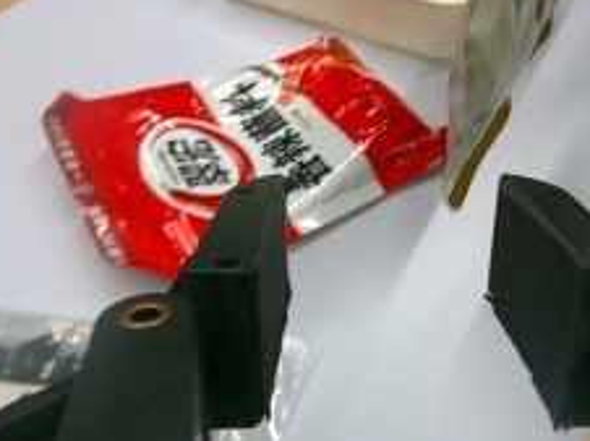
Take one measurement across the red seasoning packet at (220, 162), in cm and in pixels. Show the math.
True size ≈ 20.6 cm
Edge pixels: (73, 194), (420, 119)
Size in pixels = √((420 - 73)² + (194 - 119)²) = 355 px
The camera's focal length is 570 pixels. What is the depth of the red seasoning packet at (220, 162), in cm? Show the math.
Depth = focal length · true size / size in pixels = 570 · 20.6 / 355 = 33.1 cm
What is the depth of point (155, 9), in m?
0.458
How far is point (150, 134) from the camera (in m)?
0.348
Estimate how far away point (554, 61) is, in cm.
42.7
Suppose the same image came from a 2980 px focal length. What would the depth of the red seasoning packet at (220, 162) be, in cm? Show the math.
Depth = focal length · true size / size in pixels = 2980 · 20.6 / 355 = 172.9 cm
